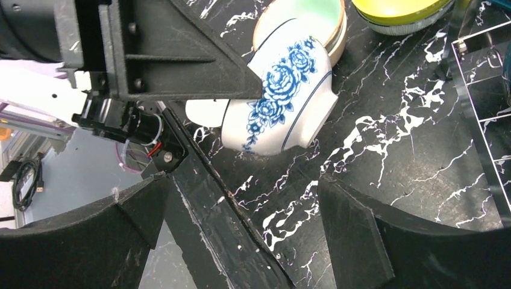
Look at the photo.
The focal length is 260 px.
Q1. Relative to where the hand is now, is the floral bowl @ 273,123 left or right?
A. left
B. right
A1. B.

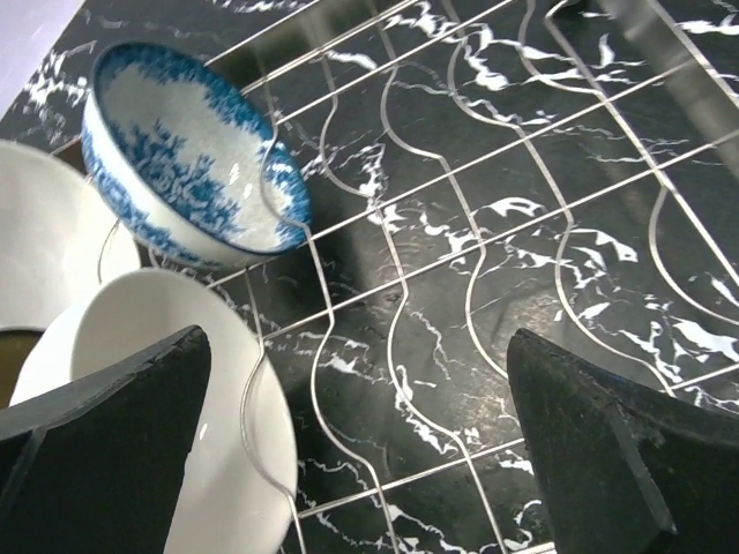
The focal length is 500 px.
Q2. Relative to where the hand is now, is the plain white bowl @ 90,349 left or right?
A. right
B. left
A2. B.

